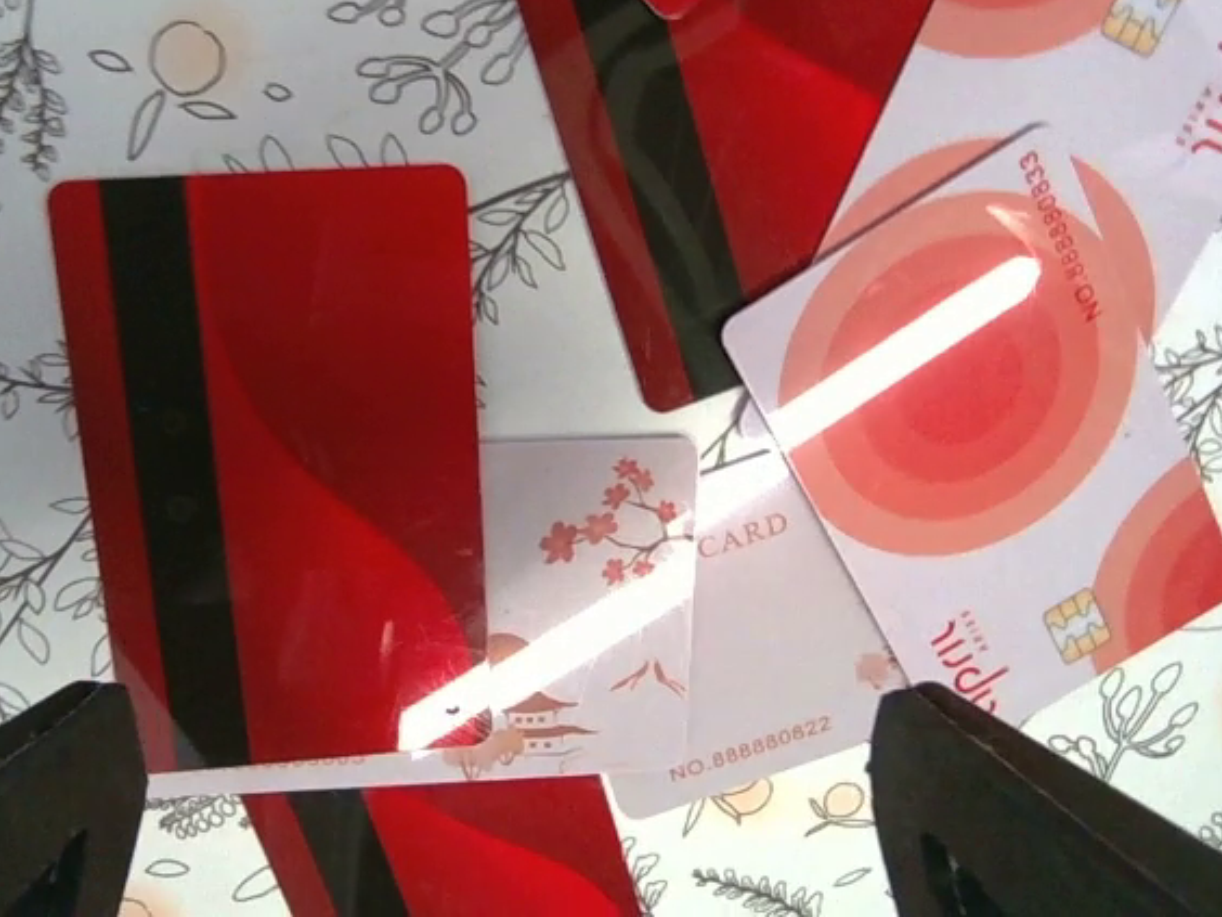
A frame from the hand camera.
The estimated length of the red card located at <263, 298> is 3 in.
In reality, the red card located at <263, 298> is 2 in wide.
